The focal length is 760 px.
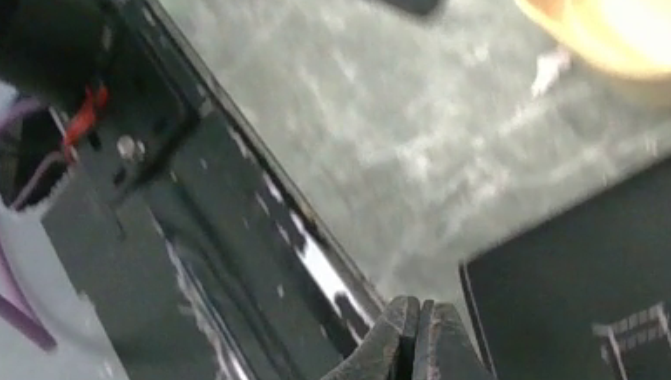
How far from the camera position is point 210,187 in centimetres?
38.5

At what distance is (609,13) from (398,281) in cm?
13.4

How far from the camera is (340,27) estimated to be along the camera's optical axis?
363 millimetres

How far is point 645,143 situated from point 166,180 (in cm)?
24.3

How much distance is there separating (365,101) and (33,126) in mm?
237

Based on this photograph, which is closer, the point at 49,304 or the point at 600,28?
the point at 600,28

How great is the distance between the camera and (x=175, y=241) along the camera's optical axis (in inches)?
15.13

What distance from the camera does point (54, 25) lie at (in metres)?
0.417

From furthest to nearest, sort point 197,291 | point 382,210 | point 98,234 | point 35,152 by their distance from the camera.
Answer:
point 35,152
point 98,234
point 197,291
point 382,210

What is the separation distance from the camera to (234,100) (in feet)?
1.294

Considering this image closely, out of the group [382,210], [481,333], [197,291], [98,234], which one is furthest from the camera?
[98,234]

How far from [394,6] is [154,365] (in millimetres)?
271

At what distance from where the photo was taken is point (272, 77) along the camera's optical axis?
382 millimetres

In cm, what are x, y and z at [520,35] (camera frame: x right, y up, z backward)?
(7.5, 6.2, -30.1)

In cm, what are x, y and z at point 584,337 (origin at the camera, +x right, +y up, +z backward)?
(7.7, -4.6, -22.5)

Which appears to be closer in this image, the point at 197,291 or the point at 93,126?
the point at 197,291

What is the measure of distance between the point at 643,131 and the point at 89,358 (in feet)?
0.956

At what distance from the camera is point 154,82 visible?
419 mm

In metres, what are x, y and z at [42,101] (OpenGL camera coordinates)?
(-0.157, 0.048, -0.446)

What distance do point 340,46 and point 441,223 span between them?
108mm

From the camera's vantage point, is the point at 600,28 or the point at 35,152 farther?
the point at 35,152

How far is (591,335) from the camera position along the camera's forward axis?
224mm

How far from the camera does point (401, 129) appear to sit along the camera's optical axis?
325 millimetres
